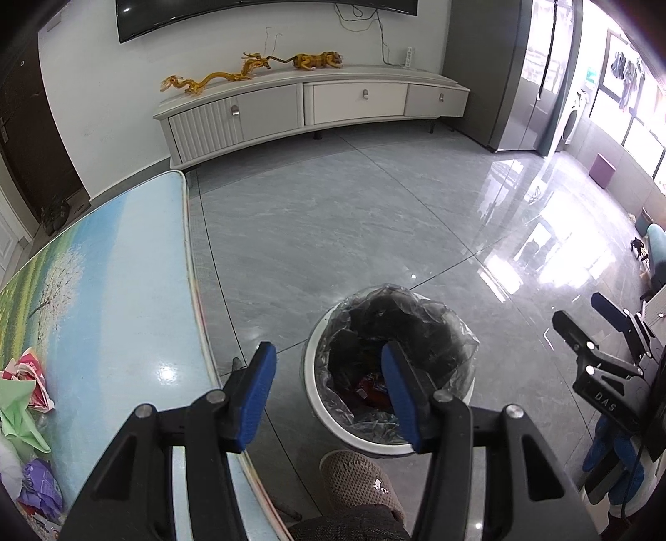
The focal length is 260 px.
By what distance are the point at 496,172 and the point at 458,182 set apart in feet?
1.360

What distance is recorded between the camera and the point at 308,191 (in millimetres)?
960

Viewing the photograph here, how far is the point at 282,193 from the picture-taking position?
3.115 feet

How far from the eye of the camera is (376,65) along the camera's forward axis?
1098mm

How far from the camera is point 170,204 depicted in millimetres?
214

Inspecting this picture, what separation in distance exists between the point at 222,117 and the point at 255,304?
77.4cm

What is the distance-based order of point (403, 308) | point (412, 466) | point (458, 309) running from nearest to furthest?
point (403, 308)
point (412, 466)
point (458, 309)

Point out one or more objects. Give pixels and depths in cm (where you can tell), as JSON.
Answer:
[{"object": "bin", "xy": [316, 411], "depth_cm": 28.8}, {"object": "table", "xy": [121, 266], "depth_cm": 17.2}, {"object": "clear liner", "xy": [441, 320]}]

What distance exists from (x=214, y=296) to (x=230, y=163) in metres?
0.761

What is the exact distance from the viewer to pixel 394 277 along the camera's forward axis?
733 mm

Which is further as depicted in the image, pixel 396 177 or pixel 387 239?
pixel 396 177

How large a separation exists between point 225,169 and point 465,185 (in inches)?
45.33

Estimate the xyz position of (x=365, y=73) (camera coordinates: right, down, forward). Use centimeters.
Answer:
(17.2, -99.9, 92.0)

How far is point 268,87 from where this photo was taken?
801 millimetres

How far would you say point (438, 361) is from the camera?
350mm

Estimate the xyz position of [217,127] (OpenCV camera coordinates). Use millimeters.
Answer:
(-460, -631, 838)

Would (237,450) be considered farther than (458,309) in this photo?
No

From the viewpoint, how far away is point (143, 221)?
0.203 m
